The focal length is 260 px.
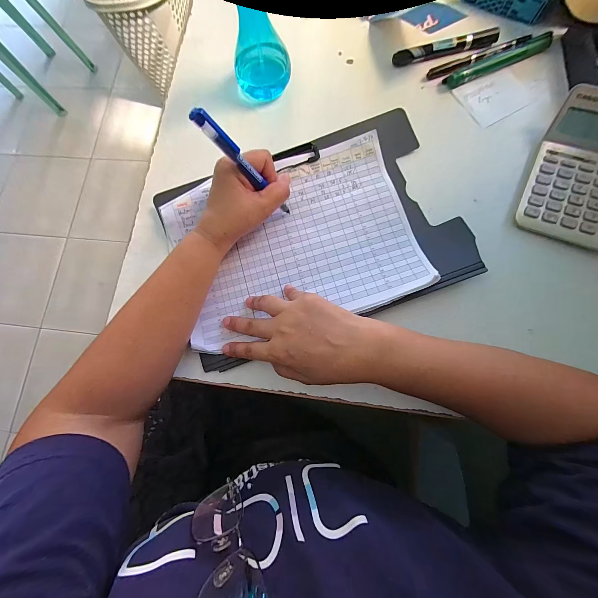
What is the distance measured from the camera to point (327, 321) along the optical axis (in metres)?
0.245

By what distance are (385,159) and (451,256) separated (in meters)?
0.150

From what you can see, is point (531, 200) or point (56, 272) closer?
point (531, 200)

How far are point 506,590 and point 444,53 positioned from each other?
0.553 m

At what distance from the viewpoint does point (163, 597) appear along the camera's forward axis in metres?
0.166

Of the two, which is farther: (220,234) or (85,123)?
(85,123)

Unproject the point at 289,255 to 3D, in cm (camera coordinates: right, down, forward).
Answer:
(-1.2, -5.4, 32.6)

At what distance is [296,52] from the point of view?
1.261ft

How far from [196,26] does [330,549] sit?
669mm

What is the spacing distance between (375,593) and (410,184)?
0.385 meters

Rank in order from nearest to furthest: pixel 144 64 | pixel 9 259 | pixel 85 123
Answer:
1. pixel 144 64
2. pixel 9 259
3. pixel 85 123

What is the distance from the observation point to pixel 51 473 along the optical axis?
7.84 inches

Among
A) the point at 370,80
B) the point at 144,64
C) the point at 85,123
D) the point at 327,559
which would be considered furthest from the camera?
the point at 85,123

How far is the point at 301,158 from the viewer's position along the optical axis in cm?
34.2

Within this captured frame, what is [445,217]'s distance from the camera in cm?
31.8

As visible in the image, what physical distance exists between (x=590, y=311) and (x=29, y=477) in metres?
0.563

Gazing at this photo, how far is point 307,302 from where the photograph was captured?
0.254 m

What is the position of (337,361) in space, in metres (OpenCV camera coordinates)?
(0.035, 0.056, 0.238)

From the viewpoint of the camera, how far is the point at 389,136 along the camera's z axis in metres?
0.338

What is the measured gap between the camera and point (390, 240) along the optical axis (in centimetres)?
31.8

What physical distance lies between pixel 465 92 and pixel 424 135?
0.081 m

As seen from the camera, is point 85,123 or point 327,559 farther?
point 85,123

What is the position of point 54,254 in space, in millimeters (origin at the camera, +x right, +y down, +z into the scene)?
(-1046, -193, 1120)
